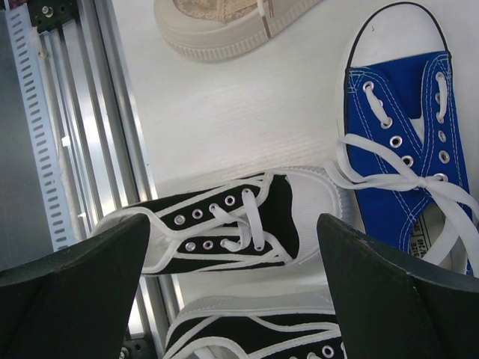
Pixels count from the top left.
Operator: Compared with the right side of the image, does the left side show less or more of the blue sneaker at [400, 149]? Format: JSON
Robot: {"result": "less"}
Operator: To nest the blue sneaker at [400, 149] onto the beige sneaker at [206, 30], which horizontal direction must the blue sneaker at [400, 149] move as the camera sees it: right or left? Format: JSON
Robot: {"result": "left"}
